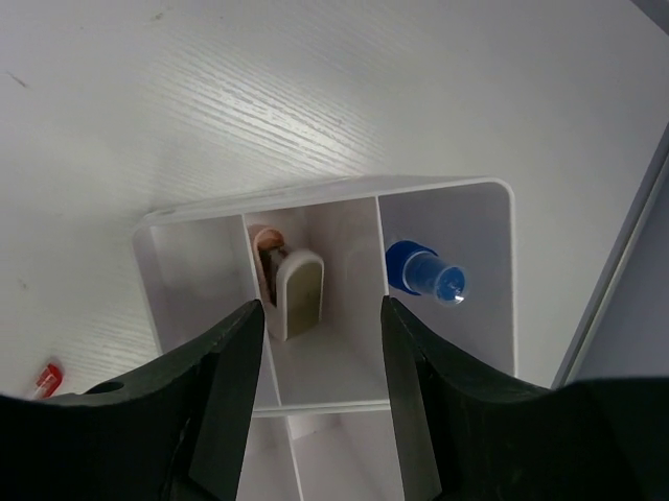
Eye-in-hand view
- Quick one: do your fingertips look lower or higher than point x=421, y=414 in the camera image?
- higher
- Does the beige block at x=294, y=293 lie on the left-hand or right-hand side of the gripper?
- left
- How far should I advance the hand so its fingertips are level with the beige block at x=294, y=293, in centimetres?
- roughly 3.6 cm
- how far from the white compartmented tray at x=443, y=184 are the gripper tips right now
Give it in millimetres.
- roughly 66 mm
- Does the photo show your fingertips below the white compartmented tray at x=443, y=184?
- yes
